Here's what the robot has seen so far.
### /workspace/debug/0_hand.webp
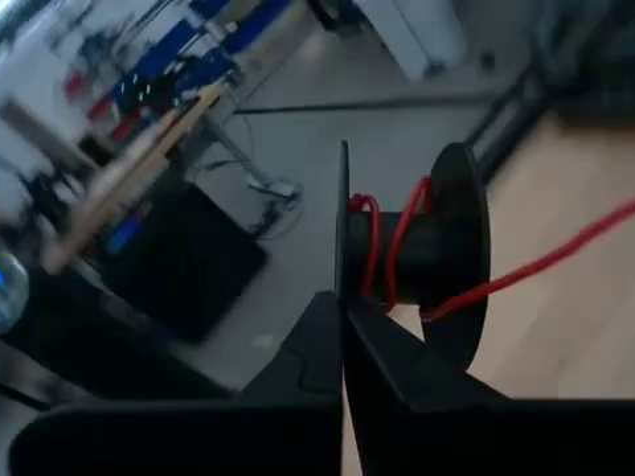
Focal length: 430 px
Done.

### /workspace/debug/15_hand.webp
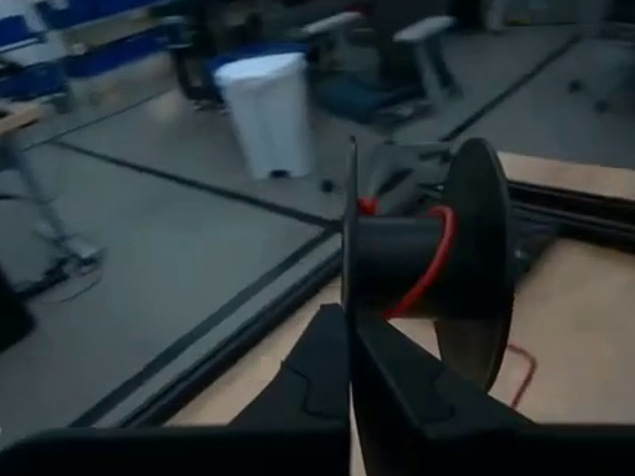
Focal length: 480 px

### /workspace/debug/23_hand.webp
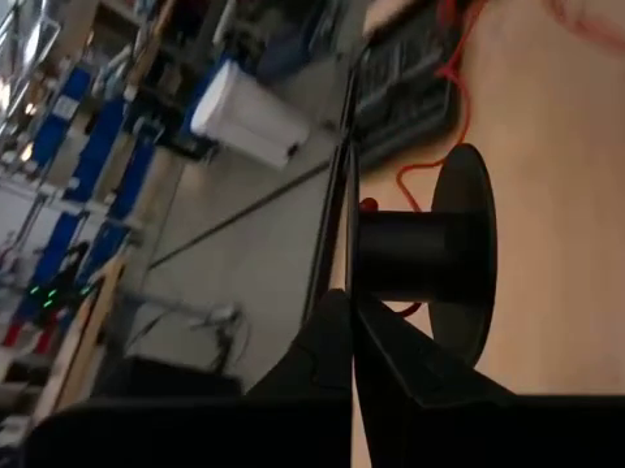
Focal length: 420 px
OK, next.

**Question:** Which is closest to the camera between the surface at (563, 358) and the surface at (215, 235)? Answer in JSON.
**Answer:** {"answer": "surface at (563, 358)"}

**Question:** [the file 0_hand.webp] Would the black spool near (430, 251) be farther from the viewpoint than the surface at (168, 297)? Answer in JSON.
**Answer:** {"answer": false}

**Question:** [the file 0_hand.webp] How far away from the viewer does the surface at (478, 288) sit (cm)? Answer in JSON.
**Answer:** {"answer_cm": 11.4}

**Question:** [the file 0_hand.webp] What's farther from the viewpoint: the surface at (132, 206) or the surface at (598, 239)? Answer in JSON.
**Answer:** {"answer": "surface at (132, 206)"}

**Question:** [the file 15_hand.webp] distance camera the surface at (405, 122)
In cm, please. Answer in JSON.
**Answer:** {"answer_cm": 202.8}

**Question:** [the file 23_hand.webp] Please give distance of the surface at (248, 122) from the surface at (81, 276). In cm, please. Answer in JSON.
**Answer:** {"answer_cm": 135.7}

